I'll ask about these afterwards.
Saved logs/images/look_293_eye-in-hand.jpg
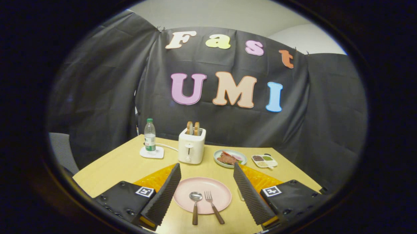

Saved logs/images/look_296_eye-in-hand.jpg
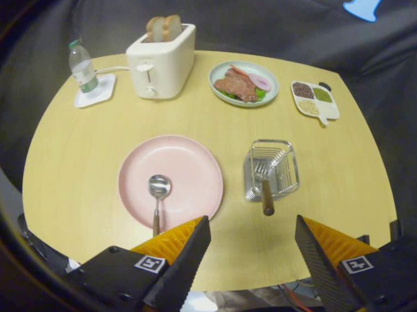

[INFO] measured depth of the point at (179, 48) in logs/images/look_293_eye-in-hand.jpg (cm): 79.9
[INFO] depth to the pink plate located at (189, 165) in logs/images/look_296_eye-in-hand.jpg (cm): 37.5
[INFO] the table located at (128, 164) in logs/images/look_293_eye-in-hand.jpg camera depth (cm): 37.8
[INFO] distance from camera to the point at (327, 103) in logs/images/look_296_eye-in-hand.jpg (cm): 47.9
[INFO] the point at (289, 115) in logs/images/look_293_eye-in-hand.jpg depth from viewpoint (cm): 82.5
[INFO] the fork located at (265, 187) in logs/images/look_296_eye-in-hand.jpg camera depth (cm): 24.7
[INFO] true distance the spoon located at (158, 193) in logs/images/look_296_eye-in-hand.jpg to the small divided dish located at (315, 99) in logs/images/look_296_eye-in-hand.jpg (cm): 54.1
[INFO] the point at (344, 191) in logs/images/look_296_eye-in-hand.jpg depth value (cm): 35.6
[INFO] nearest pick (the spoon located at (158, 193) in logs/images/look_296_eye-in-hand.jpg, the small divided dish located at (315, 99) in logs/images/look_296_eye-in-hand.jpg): spoon
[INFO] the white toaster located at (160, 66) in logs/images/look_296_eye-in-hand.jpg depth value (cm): 34.3
